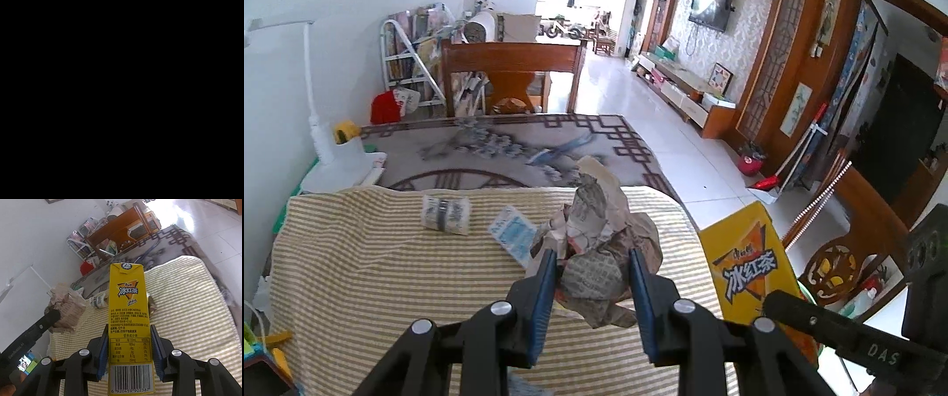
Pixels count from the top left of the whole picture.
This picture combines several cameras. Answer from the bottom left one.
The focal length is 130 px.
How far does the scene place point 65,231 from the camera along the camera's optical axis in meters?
1.178

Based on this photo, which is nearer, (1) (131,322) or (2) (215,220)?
(1) (131,322)

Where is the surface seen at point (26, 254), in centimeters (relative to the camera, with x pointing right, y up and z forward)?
(-69.9, 30.8, 72.9)

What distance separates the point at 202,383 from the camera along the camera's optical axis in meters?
0.053

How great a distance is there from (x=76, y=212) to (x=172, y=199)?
373.1cm

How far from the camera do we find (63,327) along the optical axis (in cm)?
18.4

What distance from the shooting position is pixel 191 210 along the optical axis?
6.910ft

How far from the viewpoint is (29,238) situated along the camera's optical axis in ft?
2.523

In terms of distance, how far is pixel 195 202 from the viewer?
224.4cm

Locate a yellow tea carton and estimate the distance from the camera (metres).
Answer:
[128, 323], 0.103 metres

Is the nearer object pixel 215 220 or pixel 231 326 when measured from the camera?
pixel 231 326

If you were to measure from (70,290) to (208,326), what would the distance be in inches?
11.41

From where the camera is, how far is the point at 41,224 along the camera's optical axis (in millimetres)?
900

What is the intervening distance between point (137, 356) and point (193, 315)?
244 millimetres

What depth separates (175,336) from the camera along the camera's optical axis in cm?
27.5

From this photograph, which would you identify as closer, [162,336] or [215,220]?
[162,336]

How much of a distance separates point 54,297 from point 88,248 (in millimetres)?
1130

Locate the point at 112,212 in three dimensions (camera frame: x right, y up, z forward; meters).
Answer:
(-0.183, 1.587, 2.041)
